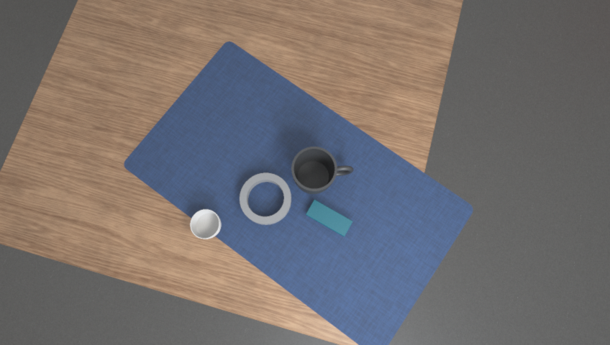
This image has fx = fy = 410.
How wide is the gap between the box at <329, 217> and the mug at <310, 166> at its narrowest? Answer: 0.010 meters
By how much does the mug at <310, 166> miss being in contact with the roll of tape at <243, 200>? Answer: 0.016 meters
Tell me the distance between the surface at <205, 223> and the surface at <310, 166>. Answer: 0.247 meters
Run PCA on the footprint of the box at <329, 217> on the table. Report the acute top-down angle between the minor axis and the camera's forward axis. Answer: 30°
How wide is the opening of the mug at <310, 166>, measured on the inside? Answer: 0.078 meters
